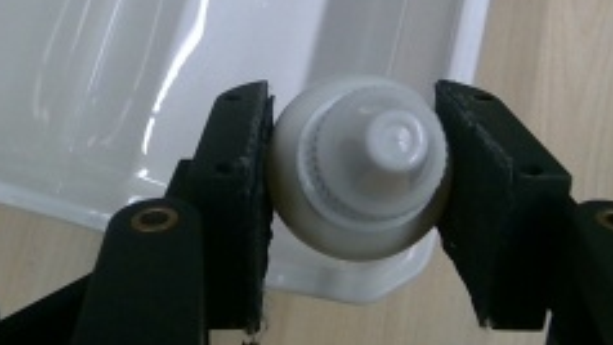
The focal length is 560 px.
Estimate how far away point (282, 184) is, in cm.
9.0
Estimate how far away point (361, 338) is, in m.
0.260
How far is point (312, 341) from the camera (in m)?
0.261
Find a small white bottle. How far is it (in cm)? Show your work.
Position in the image: (364, 173)
Opposite edges: (360, 75), (360, 261)
Size in the image = 261 - 75 = 186 px
Actual size ≈ 2.9 cm
Distance = focal length * actual size / size in the image = 560 * 2.9 / 186 = 8.7 cm
